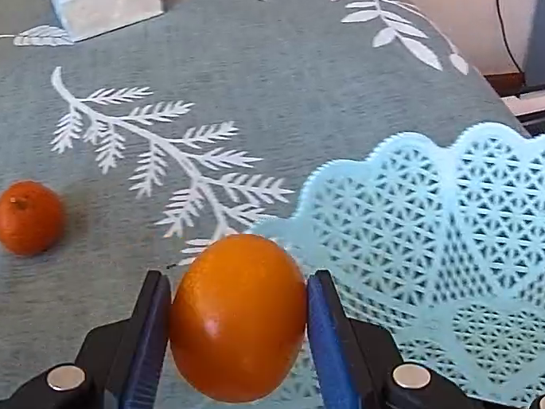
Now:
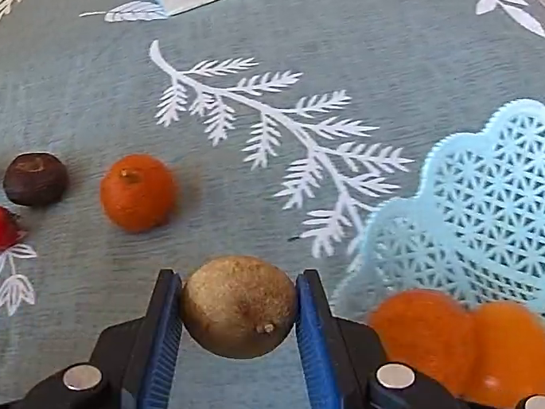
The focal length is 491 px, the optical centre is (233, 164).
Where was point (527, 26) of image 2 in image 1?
[424, 59]
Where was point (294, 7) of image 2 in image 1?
[194, 37]
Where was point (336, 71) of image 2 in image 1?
[226, 102]
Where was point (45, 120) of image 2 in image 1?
out of view
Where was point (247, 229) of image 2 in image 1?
[128, 256]
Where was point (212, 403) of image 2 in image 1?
out of view
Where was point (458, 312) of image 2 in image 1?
hidden
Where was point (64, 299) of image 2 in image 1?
out of view
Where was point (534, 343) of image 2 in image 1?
hidden
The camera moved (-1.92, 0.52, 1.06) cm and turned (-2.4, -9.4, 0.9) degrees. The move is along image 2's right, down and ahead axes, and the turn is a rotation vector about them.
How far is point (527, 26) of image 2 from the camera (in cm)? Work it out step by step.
In image 1: (424, 59)
Lens distortion: too large to triangulate
Depth: about 29.8 cm
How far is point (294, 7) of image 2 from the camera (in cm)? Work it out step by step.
In image 1: (194, 37)
Lens distortion: too large to triangulate
Depth: about 38.7 cm
